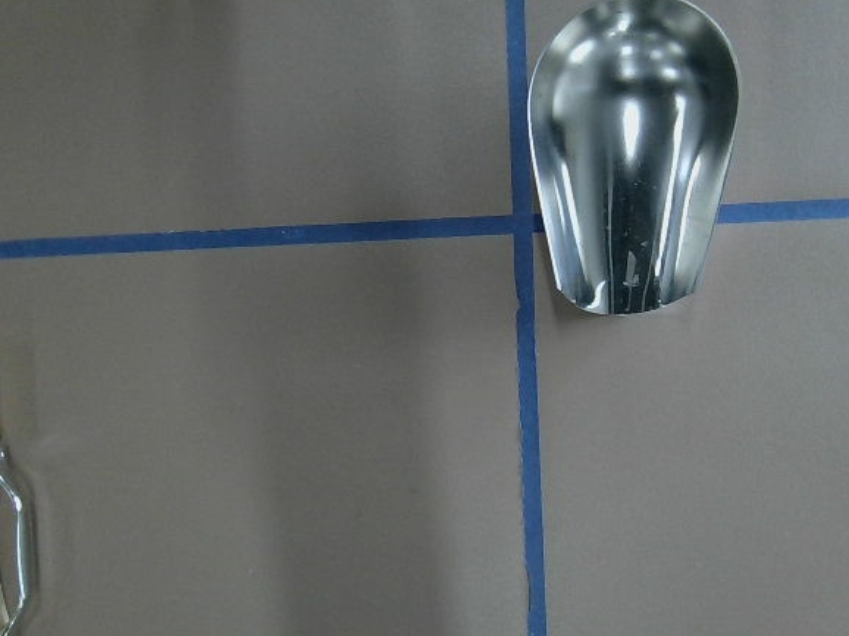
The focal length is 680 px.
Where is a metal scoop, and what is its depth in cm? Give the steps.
Position in the image: (633, 150)
Opposite edges: (529, 139), (731, 157)
Apparent size = √((731 − 529)² + (157 − 139)²) = 203 px
True size ≈ 9.5 cm
Distance from the camera = focal length × true size ÷ apparent size = 680 × 9.5 ÷ 203 = 31.8 cm
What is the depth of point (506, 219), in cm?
35.7
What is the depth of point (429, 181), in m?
0.36
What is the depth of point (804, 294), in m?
0.35
